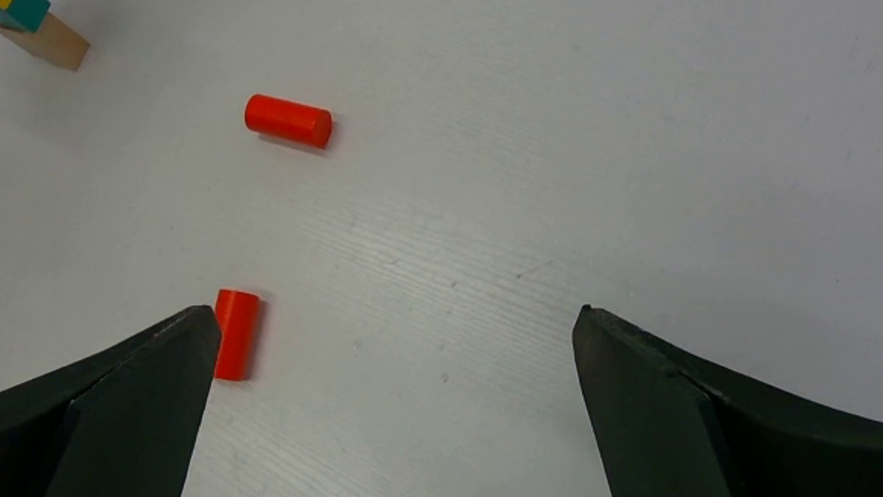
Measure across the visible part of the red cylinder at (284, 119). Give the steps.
Actual span: about 5.5 cm
Edge pixels: (245, 109), (330, 131)
Span in the image = sqrt((330 - 245)^2 + (131 - 109)^2) = 88 px
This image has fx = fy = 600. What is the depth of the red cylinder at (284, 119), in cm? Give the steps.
Depth = focal length * actual span / span in the image = 600 * 5.5 / 88 = 37.5 cm
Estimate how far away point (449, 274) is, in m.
0.333
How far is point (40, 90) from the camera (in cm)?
44.6
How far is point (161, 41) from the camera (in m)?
0.429
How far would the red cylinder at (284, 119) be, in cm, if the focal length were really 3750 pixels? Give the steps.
Depth = focal length * actual span / span in the image = 3750 * 5.5 / 88 = 234.4 cm
